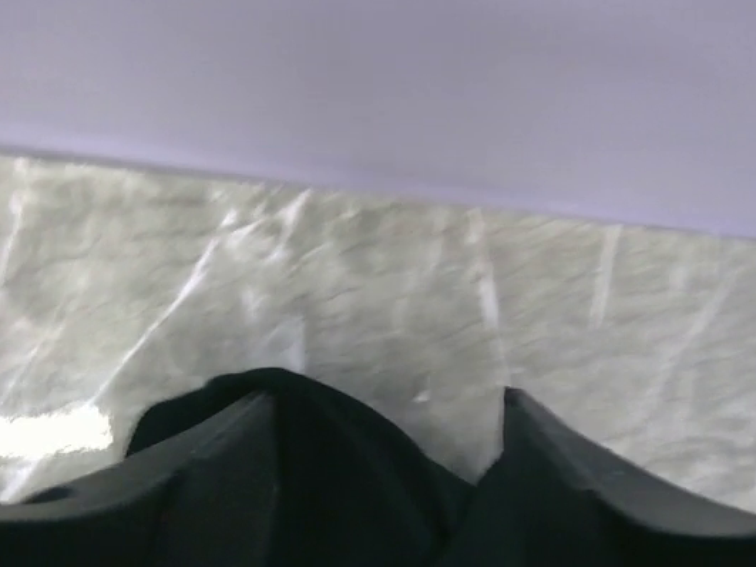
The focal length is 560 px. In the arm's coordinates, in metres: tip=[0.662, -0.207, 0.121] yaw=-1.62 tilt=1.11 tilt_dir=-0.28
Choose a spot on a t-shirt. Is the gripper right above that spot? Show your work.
T-shirt: pixel (348, 499)
Where the gripper would land: (311, 409)
Error right in the image ≈ 0.017 m
Error up in the image ≈ -0.037 m
Image right, in the arm's axes = (cos(yaw), sin(yaw)) = (cos(-1.62), sin(-1.62)) = (-0.049, -0.999)
Image up, in the arm's axes = (-sin(yaw), cos(yaw)) = (0.999, -0.049)
Move = error right * image right + error up * image up = 0.017 * (-0.049, -0.999) + (-0.037) * (0.999, -0.049) = (-0.038, -0.015) m
Target = tip + move = (0.662, -0.207) + (-0.038, -0.015) = (0.624, -0.222) m
Length of the move = sqrt((-0.038)^2 + (-0.015)^2) = 0.041 m
Lined up (within 0.02 m)? 0.041 >= 0.02, so no
